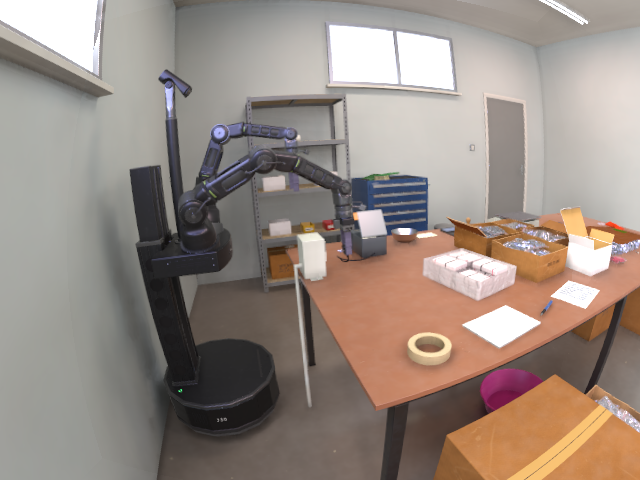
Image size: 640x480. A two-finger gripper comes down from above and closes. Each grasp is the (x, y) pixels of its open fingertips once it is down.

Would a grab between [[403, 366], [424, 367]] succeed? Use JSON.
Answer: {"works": false, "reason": "misses"}

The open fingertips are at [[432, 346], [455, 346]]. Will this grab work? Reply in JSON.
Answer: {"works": true}

